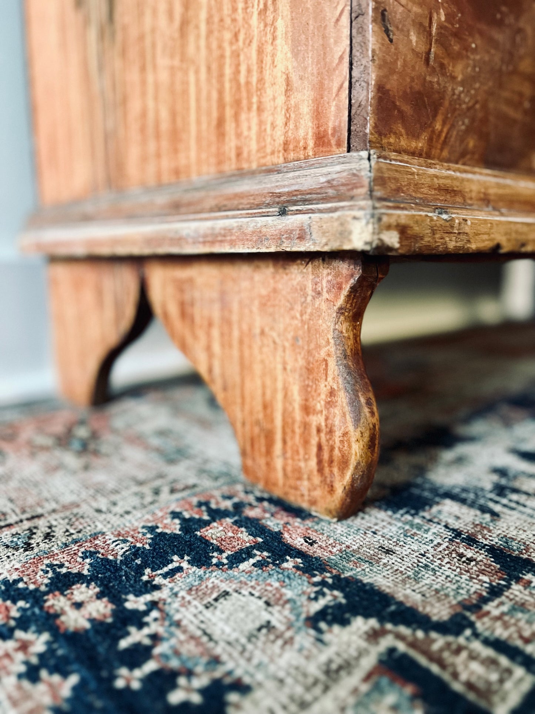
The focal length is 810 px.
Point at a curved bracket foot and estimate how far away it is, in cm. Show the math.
Pixel: (281, 365)
Endpoints: (224, 258), (359, 504)
Size in the image = sqrt((359 - 224)**2 + (504 - 258)**2) = 281 px
Physical size ~ 15.5 cm
Depth = focal length * physical size / size in the image = 810 * 15.5 / 281 = 44.7 cm
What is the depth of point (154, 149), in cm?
51.7
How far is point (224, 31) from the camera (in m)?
0.449
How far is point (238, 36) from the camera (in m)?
0.440
